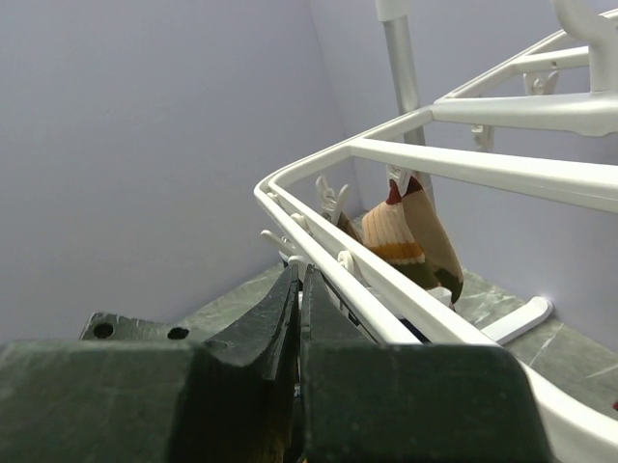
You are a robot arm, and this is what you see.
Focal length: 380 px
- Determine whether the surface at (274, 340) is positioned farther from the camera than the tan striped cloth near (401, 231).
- no
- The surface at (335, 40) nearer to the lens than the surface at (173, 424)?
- no
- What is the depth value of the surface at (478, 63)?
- 19.9 inches
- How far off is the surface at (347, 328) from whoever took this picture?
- 3.4 inches
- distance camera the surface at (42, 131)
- 26.1 inches
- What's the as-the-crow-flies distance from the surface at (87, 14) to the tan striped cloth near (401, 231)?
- 25.8 inches
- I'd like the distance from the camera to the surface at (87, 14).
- 25.0 inches
